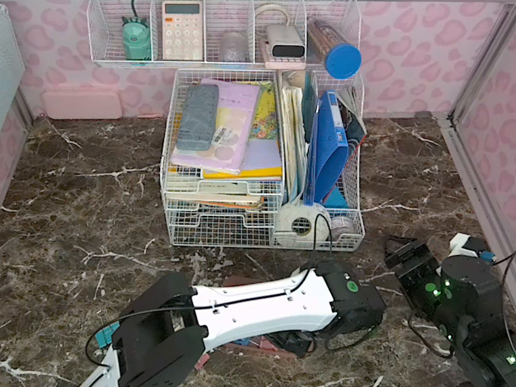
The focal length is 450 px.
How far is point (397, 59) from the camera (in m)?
1.131
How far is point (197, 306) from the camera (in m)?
0.490
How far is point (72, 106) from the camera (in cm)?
120.3
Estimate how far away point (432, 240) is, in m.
0.989
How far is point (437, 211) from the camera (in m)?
1.039
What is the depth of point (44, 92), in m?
1.190
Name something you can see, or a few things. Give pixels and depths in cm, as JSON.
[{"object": "pink white calculator", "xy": [182, 20], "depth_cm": 96.1}, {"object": "clear jar of pins", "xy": [339, 227], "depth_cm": 94.2}, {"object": "blue file folder", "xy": [328, 142], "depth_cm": 91.4}, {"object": "tube with blue cap", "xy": [343, 60], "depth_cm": 84.8}, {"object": "pink pencil case", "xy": [55, 104], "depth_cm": 120.3}, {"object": "green desk lamp", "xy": [136, 31], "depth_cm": 92.7}]
